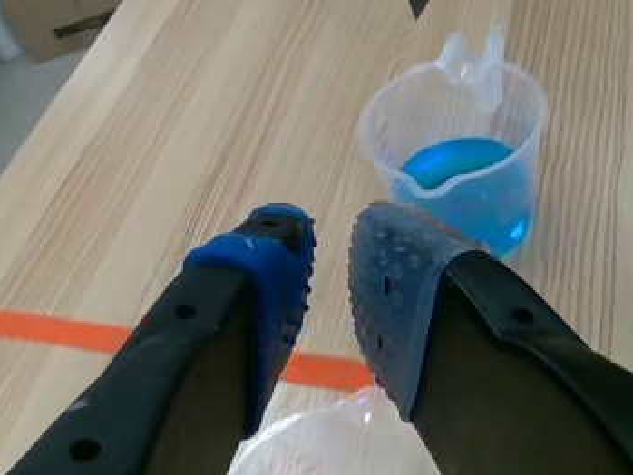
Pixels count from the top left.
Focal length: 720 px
(1) What's the range from the camera to point (566,2)? Round it.
Solution: That's 55 centimeters.
(2) What's the camera depth reading for point (222,294)? Round it.
Solution: About 11 centimeters.
(3) Point (604,145) closer than 20 centimeters to the lens?
Solution: Nope.
(4) Point (479,218) or point (106,243), farther from camera?
Solution: That's point (106,243).
(5) Distance of point (530,100) from the lens? Round it.
Solution: Estimated at 37 centimeters.
(6) Can you tell how far point (37,410) is from the camera? Round it.
Solution: About 42 centimeters from the camera.
